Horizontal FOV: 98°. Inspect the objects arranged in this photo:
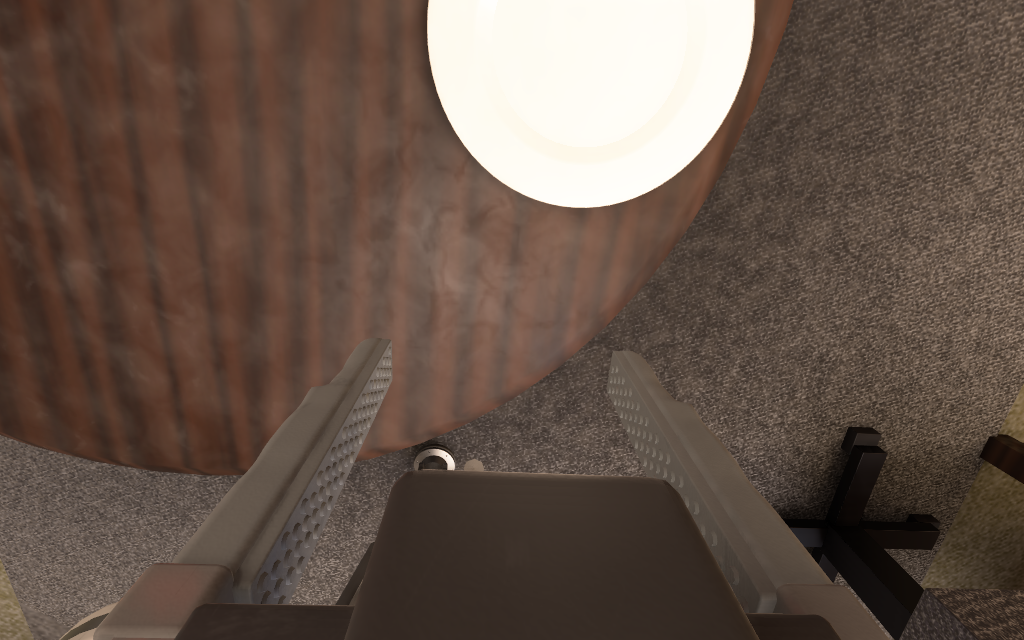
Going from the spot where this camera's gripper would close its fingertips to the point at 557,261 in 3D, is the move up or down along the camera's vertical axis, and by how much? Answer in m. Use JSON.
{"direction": "up", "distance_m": 0.073}

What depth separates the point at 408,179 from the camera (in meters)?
0.40

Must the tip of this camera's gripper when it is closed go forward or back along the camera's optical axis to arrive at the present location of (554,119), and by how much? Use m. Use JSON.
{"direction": "forward", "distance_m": 0.214}

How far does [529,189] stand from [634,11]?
159mm

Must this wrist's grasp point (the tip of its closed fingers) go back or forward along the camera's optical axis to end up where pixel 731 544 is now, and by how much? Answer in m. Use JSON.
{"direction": "back", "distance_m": 0.084}

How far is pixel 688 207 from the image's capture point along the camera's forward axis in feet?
1.38

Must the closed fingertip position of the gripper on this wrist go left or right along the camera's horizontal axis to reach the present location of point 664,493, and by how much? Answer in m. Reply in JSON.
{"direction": "right", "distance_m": 0.020}

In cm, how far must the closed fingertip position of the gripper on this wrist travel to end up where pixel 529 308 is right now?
27.9

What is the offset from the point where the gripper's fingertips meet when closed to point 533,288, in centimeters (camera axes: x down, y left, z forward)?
(-4.8, -2.5, 27.0)

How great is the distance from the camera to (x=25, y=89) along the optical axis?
36.5cm

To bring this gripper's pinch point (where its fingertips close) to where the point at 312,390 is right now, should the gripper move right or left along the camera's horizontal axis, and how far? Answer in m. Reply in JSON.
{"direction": "left", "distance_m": 0.051}

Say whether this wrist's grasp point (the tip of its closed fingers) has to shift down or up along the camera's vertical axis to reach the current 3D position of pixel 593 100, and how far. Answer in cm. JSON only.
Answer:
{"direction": "up", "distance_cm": 20.2}

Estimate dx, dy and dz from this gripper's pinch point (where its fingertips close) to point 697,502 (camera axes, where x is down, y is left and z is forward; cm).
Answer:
(2.2, -4.4, -7.1)

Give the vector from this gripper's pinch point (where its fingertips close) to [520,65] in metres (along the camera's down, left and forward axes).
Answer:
(-0.225, -0.011, 0.200)

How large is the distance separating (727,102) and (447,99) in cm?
23.4

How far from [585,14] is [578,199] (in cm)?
14.2

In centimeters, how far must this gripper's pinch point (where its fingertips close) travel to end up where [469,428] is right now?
88.9

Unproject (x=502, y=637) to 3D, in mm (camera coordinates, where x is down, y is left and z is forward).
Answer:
(22, 1, 32)

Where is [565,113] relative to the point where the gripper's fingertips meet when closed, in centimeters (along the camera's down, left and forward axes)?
(-19.2, -4.9, 21.3)

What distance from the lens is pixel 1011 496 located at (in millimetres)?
1164
